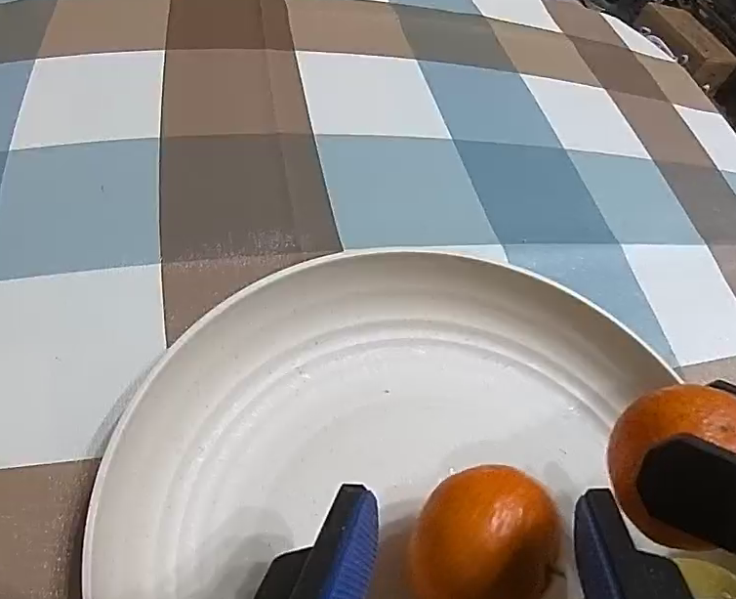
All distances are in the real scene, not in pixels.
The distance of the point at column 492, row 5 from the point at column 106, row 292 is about 32 cm.
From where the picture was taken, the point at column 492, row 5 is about 37 cm away.
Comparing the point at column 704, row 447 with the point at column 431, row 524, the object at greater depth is the point at column 431, row 524.
